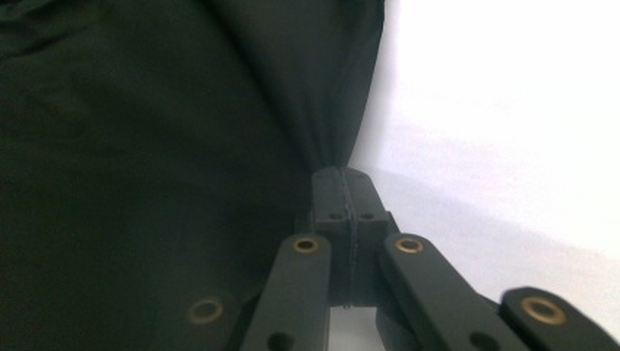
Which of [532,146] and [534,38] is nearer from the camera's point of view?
[532,146]

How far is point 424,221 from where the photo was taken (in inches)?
4.28

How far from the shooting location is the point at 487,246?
10.2cm

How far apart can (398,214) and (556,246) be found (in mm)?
49

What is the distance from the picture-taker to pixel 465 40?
144 millimetres

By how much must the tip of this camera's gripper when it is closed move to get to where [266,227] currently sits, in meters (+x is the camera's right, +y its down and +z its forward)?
(-0.024, 0.012, 0.003)

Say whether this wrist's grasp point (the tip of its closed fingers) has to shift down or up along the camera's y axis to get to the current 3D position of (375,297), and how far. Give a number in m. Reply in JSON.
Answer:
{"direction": "down", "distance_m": 0.024}

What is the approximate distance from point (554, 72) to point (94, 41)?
9.23 inches

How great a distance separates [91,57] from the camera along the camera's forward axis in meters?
0.178

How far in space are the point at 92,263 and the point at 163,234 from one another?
0.029 metres

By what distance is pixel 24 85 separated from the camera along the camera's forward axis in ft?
0.584

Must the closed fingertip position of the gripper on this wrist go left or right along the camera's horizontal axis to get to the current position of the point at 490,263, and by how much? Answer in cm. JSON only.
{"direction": "right", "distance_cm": 4.8}

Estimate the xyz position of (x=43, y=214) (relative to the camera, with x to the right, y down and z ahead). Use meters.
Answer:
(-0.118, 0.017, 0.139)

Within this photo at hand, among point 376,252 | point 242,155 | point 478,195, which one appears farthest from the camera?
point 242,155

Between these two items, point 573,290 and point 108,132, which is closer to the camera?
point 573,290

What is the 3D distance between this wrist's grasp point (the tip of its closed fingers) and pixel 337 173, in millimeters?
11

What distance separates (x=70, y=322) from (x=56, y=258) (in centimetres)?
3.1

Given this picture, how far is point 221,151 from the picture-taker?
137mm

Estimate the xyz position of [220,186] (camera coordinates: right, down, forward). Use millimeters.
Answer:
(-36, 5, 129)

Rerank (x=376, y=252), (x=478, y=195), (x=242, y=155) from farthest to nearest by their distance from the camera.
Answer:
(x=242, y=155)
(x=478, y=195)
(x=376, y=252)

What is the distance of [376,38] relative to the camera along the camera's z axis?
14.4 cm

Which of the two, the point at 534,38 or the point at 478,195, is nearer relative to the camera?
the point at 478,195

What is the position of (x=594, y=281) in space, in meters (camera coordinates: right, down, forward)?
(0.084, 0.031, 0.093)

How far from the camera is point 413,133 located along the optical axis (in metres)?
0.126

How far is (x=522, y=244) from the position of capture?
0.329 ft

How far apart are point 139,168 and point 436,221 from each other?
0.125 meters

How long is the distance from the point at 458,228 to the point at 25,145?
20.6cm
